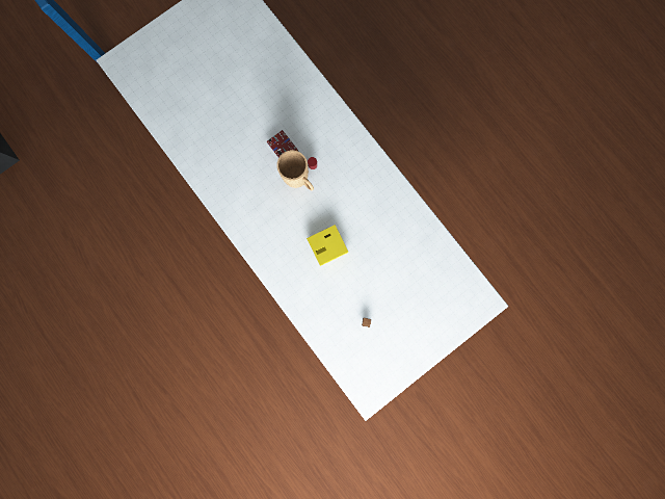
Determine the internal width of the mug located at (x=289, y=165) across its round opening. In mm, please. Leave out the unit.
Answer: 78
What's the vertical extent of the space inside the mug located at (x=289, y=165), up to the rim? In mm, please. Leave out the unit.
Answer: 107
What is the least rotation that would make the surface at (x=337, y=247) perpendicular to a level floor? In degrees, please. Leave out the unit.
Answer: 90
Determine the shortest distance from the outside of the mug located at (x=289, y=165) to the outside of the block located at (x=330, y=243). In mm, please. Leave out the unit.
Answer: 120
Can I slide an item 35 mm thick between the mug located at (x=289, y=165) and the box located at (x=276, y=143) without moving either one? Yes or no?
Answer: No
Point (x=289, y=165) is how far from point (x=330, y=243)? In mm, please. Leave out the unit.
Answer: 277
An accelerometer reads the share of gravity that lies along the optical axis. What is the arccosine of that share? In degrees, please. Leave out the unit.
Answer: 6
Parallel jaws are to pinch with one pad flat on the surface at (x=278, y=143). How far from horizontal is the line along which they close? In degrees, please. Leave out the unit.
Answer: 89
